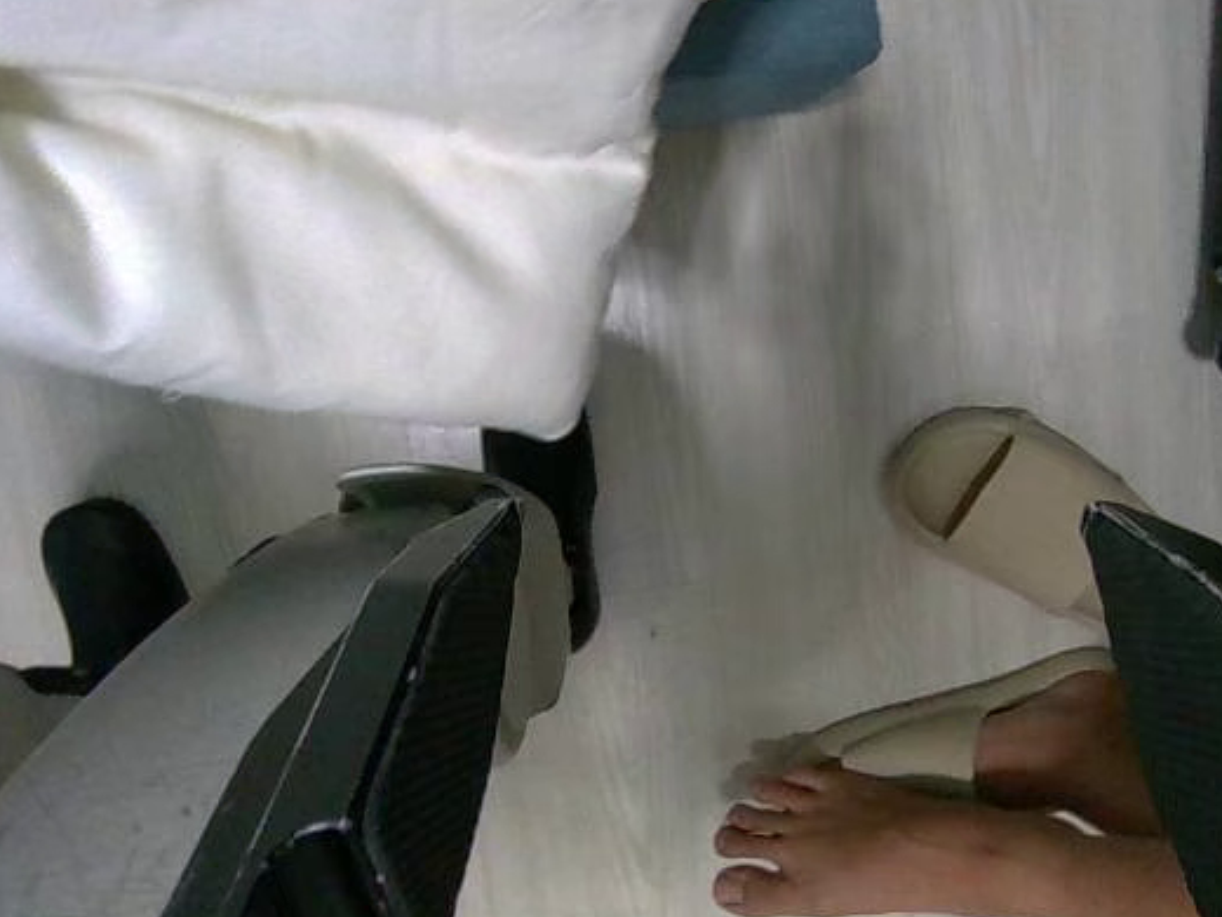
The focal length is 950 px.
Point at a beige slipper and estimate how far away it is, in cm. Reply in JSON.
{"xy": [990, 487], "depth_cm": 60.3}
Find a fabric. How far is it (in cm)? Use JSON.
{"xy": [311, 156], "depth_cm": 19.1}
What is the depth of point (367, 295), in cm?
20.0
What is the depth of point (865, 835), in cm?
57.7
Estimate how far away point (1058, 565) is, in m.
0.613
